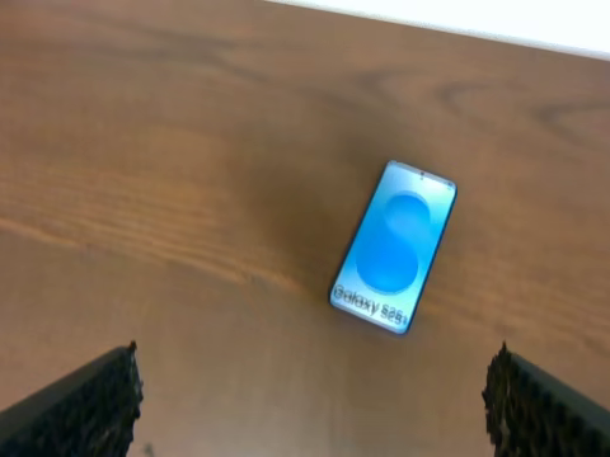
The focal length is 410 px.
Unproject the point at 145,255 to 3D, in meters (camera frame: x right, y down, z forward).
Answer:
(-0.147, 0.025, 0.385)

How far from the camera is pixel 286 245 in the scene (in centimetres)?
38.7

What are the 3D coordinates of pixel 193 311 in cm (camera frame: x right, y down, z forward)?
(-9.7, 7.3, 36.6)

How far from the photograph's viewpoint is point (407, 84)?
0.45 m

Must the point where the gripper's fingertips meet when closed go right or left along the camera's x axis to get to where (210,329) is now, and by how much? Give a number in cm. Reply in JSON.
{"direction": "left", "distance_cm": 8.4}

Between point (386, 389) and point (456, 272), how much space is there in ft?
0.40

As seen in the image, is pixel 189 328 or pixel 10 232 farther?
pixel 10 232

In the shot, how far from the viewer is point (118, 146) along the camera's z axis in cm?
42.9

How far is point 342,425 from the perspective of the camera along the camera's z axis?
0.33 meters

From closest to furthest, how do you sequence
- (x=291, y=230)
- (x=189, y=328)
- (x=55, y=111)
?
(x=189, y=328) < (x=291, y=230) < (x=55, y=111)

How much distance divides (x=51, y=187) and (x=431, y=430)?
415 millimetres

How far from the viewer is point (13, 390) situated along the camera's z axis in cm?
34.4

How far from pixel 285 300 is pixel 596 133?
0.37 m

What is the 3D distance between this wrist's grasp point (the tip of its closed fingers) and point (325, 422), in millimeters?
267

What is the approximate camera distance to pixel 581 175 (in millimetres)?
409

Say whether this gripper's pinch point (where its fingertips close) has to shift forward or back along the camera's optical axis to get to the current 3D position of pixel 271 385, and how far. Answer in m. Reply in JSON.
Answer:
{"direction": "forward", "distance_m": 0.247}

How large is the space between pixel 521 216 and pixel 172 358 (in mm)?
348

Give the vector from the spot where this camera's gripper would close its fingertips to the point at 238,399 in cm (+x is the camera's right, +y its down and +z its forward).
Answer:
(-5.7, 10.6, 24.4)

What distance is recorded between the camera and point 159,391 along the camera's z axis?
342 millimetres

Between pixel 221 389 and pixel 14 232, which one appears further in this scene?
pixel 14 232

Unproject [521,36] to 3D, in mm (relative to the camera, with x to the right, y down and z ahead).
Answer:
(253, -225, 470)

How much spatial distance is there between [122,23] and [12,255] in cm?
29.1

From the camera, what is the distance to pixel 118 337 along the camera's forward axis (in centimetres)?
35.9

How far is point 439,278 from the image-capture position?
37.3 cm

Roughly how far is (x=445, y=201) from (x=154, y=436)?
32.4 cm

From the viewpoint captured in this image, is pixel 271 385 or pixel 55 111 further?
pixel 55 111

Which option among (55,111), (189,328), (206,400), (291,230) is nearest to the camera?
(206,400)
